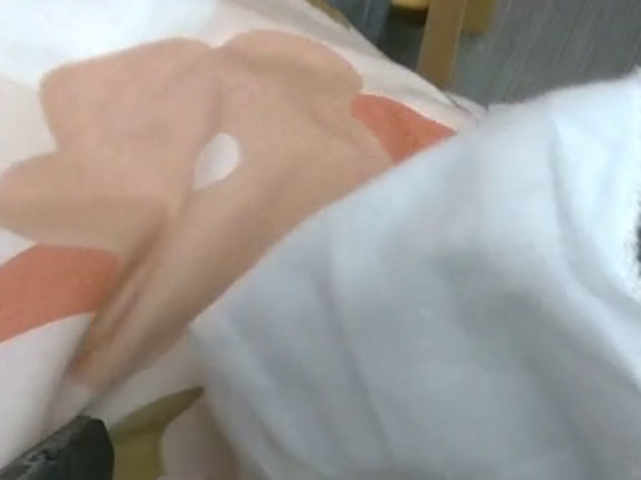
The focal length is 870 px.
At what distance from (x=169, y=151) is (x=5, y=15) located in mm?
37

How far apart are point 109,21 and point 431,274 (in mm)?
84

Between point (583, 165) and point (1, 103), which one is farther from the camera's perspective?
point (1, 103)

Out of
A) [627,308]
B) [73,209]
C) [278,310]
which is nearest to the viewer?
[627,308]

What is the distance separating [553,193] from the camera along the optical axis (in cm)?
9.4

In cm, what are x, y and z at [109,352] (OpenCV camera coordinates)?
(-3.4, 1.8, 14.1)

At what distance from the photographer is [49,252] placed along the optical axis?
13.9cm

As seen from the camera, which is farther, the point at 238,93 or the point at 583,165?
the point at 238,93

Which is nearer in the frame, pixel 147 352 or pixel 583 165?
pixel 583 165

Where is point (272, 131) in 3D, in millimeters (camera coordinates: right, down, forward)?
(-8, -18, 149)

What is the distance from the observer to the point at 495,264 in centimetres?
9.5

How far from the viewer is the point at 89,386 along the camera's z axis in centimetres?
14.1

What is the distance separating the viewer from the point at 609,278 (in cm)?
9.2

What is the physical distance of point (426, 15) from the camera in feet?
0.789

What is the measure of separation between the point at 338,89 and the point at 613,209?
7.4 centimetres

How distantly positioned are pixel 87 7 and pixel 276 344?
7.5 centimetres

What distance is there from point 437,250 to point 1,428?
0.252 ft

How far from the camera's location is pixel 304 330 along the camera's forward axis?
0.113 m

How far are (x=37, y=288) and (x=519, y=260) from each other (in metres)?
0.079

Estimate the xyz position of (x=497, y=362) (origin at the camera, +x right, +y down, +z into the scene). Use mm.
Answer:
(21, 14, 100)

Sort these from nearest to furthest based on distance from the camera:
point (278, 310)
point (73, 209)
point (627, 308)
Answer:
point (627, 308) → point (278, 310) → point (73, 209)

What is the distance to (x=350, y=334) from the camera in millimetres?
109

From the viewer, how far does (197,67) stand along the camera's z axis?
0.153 m
